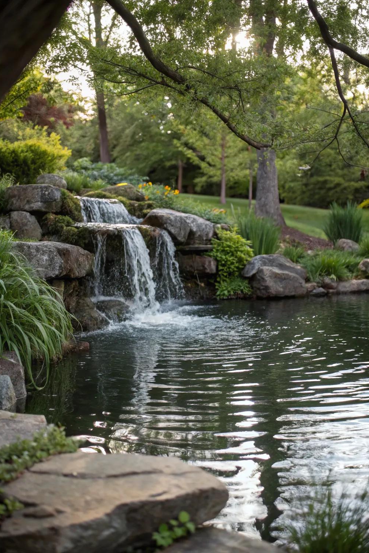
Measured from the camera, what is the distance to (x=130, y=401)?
188 inches

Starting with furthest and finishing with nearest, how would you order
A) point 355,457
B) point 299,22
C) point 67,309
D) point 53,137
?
1. point 53,137
2. point 67,309
3. point 299,22
4. point 355,457

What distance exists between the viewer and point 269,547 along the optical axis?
2.10m

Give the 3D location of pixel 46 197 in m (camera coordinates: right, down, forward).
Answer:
(-2.68, -1.53, 10.06)

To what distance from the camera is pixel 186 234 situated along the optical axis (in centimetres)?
1173

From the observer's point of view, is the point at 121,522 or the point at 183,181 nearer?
the point at 121,522

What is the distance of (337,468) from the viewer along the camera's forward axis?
3334 millimetres

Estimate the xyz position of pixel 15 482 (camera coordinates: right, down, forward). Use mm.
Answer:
(-738, 901, 2257)

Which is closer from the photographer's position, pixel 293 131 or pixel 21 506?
pixel 21 506

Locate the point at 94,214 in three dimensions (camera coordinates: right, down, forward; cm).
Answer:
(-197, -135, 1128)

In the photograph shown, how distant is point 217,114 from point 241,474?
146 inches

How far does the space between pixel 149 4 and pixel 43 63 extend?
1443 millimetres

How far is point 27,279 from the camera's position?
6007mm

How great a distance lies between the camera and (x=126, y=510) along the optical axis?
206 centimetres

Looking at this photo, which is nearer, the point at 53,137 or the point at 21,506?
the point at 21,506

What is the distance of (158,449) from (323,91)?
62.8ft

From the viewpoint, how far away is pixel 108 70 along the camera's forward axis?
569 cm

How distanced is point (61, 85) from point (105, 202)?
407 centimetres

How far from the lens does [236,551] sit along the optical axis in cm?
204

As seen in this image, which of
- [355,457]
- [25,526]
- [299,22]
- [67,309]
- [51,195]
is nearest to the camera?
[25,526]

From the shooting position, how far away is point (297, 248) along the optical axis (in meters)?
14.8

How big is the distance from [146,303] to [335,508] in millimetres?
7817

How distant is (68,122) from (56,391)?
20650 millimetres
